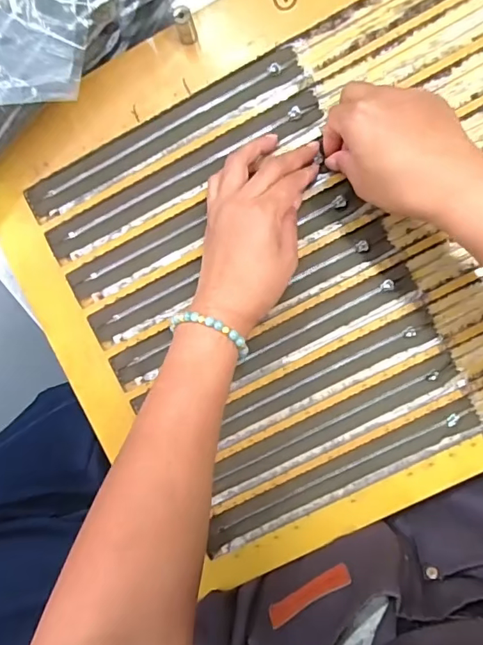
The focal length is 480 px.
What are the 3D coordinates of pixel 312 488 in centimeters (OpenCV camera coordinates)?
(6.1, 14.2, 40.7)

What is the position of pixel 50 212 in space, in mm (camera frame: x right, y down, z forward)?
(-167, -96, 419)

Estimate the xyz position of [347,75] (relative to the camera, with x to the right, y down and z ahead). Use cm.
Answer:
(8.9, -20.7, 40.0)

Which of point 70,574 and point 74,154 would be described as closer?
point 70,574

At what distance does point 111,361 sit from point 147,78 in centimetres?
24.5

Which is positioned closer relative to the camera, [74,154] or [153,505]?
[153,505]

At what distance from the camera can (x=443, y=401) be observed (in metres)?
0.393

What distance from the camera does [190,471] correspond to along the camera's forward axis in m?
0.294

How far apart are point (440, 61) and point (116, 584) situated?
44.2 centimetres

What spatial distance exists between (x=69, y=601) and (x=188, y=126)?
35.8 cm

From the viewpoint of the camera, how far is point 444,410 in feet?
1.290

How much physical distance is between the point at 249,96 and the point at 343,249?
0.503 feet

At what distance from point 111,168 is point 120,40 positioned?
11.4cm

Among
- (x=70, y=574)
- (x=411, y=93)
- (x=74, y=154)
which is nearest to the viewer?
(x=70, y=574)

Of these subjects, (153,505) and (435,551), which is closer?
(153,505)

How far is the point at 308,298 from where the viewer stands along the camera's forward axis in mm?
403

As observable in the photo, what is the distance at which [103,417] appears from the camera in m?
0.409

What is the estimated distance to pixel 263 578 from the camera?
0.406m

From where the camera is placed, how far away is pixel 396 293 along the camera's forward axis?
395mm

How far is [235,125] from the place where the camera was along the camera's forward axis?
40.8cm

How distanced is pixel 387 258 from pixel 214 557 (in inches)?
11.67

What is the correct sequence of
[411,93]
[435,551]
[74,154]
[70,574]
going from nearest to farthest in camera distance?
[70,574] → [411,93] → [435,551] → [74,154]

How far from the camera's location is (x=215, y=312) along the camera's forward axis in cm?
34.9
